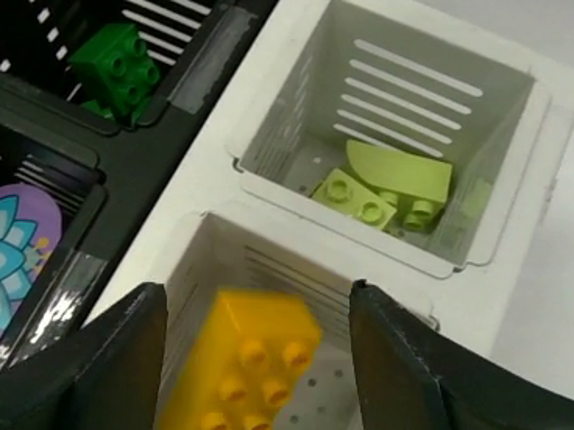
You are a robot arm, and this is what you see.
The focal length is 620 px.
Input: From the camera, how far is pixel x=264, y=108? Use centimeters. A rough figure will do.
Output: 20
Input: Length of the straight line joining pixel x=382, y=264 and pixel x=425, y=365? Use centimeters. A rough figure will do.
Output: 9
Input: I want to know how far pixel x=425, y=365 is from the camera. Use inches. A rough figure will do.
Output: 4
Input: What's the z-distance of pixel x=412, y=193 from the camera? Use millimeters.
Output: 269
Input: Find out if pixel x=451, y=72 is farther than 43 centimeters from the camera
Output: no
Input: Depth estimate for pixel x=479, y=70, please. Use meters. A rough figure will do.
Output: 0.22
